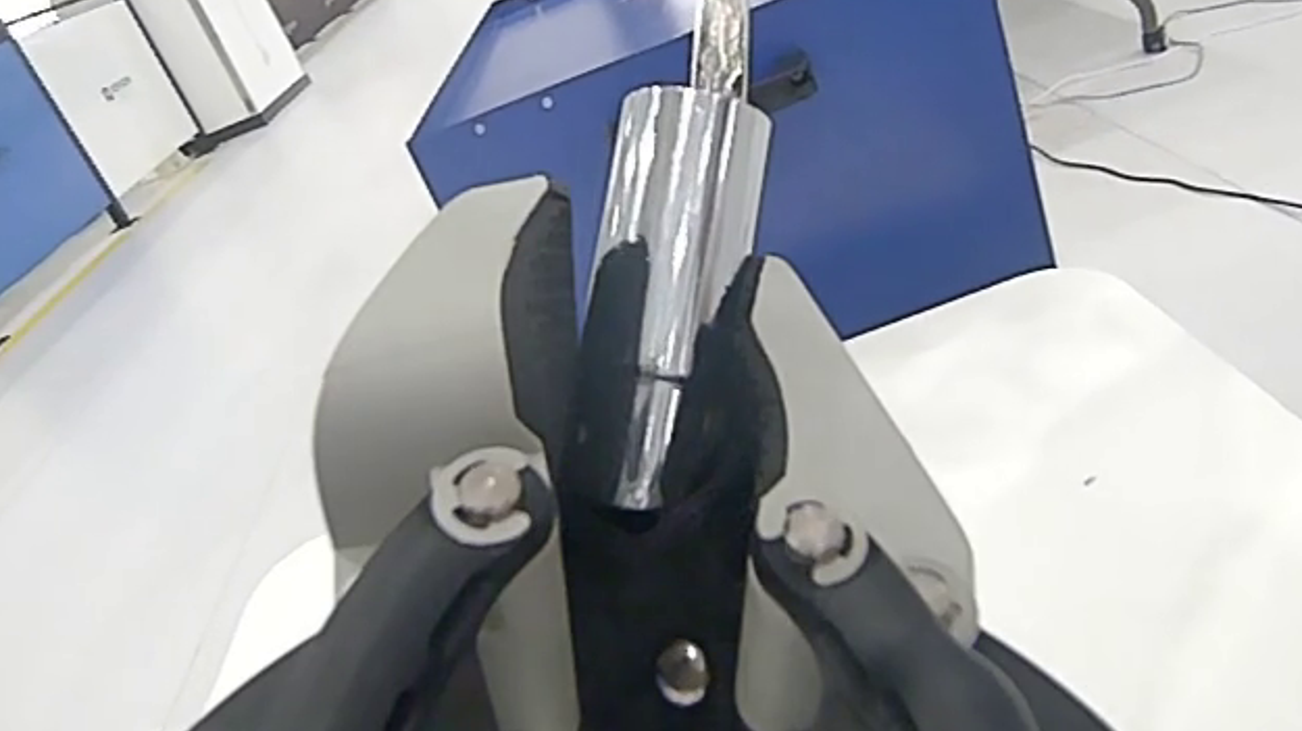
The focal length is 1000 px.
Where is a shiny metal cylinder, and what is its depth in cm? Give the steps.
Position in the image: (688, 165)
Endpoints: (629, 509), (702, 88)
Apparent size = sqrt((702 - 629)^2 + (509 - 88)^2) = 427 px
Physical size: about 5.1 cm
Depth = focal length * physical size / apparent size = 1000 * 5.1 / 427 = 11.9 cm
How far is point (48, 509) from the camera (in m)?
2.403
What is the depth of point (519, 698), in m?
0.089
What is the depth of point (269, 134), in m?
5.889
